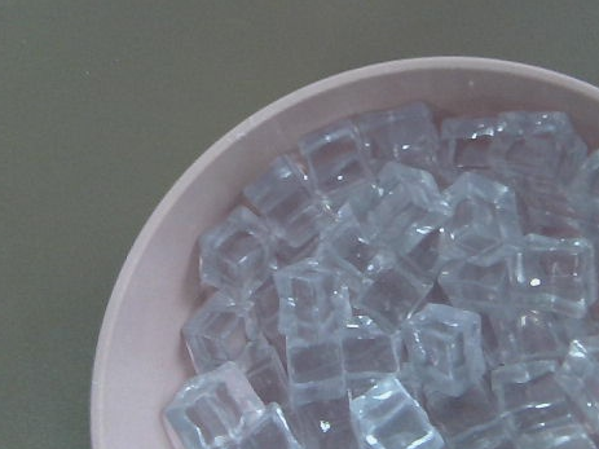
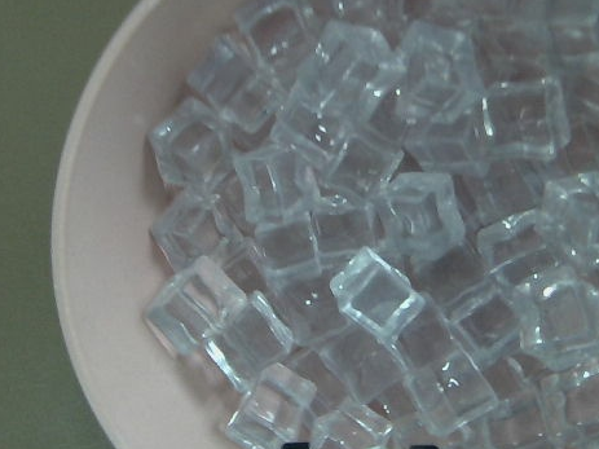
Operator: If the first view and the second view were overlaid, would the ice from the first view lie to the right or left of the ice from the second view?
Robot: right
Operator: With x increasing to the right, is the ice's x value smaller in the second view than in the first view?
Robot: yes
